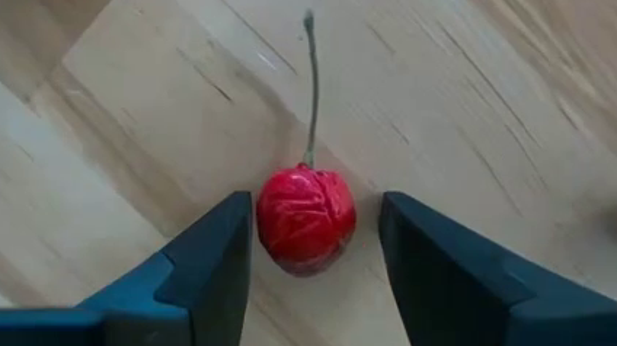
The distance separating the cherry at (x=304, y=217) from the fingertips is 0.6in.
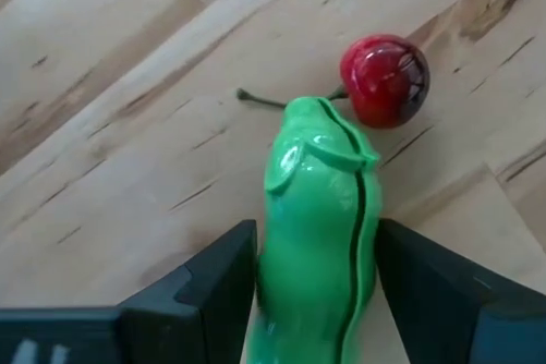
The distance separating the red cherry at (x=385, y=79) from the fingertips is 1.9in.
